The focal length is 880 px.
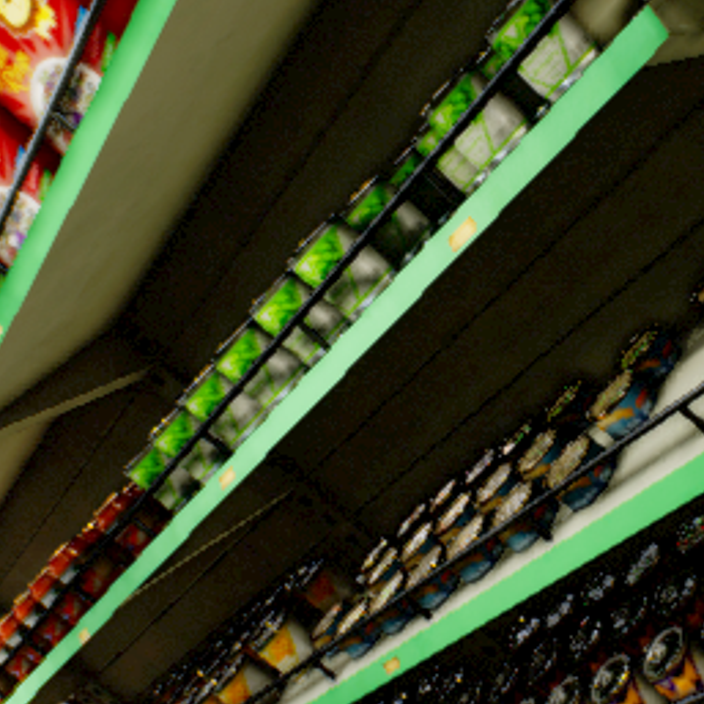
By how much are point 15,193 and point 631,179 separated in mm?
1268

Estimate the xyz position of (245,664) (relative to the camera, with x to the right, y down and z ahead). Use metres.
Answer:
(-0.28, 0.93, 2.84)

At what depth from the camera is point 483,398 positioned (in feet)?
7.95

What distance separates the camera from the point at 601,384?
2.20 meters

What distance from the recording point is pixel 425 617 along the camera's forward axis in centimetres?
212

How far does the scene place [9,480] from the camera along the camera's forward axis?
11.9 ft

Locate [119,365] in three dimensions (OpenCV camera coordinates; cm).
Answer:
(-66, 3, 289)

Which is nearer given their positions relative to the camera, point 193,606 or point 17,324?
point 17,324

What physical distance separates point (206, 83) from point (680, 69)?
0.96 meters

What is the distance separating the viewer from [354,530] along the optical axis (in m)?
2.96

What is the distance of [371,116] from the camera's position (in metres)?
2.10

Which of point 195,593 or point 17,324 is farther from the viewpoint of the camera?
point 195,593

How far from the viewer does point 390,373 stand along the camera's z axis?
2536mm

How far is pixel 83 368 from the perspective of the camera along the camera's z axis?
9.30 feet

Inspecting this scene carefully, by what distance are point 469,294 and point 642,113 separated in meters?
0.68

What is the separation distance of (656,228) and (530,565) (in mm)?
795

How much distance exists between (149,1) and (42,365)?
1.39m

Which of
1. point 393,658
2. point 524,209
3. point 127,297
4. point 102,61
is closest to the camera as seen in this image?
point 102,61

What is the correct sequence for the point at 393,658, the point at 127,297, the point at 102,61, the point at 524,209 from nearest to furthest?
the point at 102,61, the point at 524,209, the point at 393,658, the point at 127,297

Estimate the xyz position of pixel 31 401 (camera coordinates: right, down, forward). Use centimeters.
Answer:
(-84, 12, 271)

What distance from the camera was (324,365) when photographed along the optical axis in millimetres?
1761

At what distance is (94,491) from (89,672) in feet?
4.29

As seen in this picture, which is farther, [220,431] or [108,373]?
[108,373]
